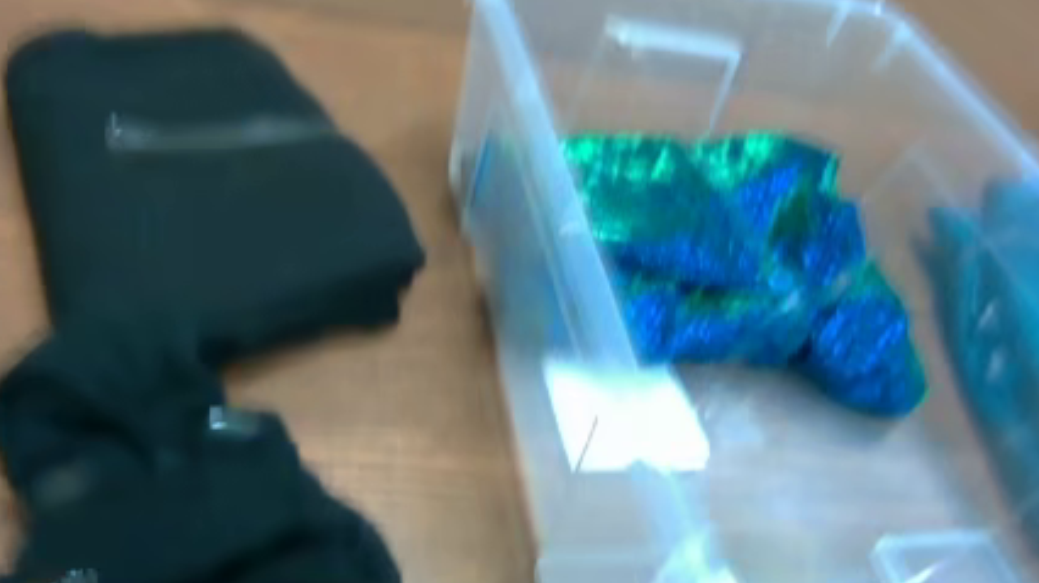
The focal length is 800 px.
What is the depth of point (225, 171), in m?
0.372
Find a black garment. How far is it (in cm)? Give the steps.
Location: (218, 213)
Edge pixels: (33, 218), (360, 150)
Size in the image = √((360 - 33)² + (218 - 150)²) = 334 px
Actual size ≈ 15.4 cm
Depth = focal length × actual size / size in the image = 800 × 15.4 / 334 = 36.9 cm
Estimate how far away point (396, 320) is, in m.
0.390
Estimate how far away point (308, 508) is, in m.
0.256
